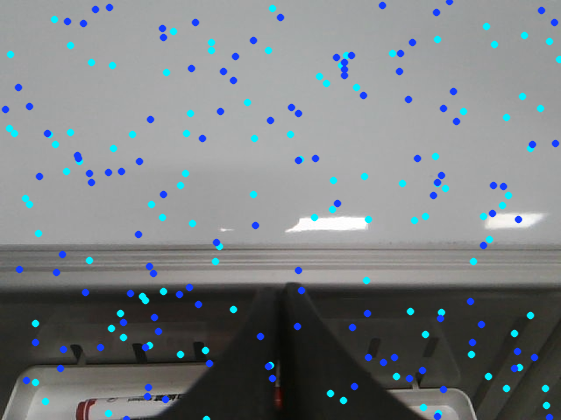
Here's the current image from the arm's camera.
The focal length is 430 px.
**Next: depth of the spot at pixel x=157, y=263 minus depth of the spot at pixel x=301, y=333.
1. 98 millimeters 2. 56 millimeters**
1. 98 millimeters

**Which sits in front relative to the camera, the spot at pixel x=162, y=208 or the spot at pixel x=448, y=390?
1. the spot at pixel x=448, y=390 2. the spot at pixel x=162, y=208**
2. the spot at pixel x=162, y=208

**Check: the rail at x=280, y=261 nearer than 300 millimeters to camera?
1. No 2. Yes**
2. Yes

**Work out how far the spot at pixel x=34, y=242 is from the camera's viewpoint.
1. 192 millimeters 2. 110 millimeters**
1. 192 millimeters

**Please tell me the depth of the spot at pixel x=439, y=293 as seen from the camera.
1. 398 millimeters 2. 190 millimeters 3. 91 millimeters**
2. 190 millimeters

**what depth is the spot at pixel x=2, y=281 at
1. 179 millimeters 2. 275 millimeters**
1. 179 millimeters

